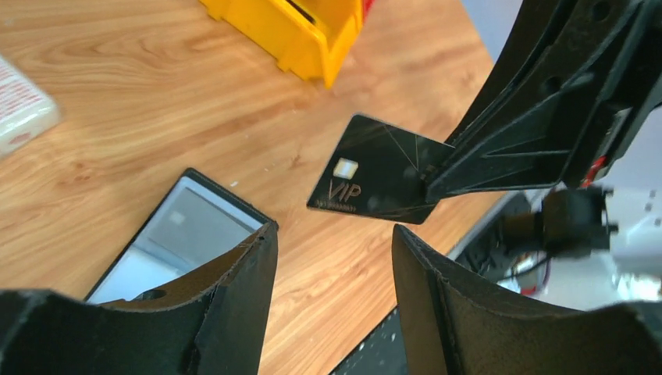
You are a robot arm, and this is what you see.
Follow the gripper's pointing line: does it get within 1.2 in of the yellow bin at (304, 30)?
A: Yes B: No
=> B
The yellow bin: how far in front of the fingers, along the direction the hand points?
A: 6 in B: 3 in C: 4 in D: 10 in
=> D
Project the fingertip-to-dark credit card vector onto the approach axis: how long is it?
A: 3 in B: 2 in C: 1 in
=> C
